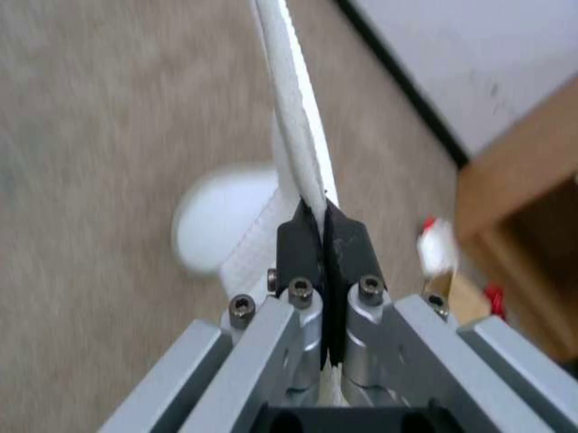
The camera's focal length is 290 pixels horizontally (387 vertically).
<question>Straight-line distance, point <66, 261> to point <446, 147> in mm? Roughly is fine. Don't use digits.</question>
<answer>One thousand fifty-two millimetres</answer>
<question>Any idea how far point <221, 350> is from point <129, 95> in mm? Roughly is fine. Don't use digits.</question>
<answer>Four hundred fifty-nine millimetres</answer>
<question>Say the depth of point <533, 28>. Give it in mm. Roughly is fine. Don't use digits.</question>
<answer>Seven hundred ninety millimetres</answer>
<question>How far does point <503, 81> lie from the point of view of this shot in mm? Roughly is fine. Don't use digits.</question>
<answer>Eight hundred sixty-one millimetres</answer>
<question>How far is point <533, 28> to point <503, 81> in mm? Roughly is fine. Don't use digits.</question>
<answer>One hundred eleven millimetres</answer>
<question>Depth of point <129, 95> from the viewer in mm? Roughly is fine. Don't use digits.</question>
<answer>Four hundred forty millimetres</answer>
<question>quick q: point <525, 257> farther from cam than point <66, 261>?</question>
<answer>Yep</answer>
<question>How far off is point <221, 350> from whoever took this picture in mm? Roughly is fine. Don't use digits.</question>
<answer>Seventy-five millimetres</answer>
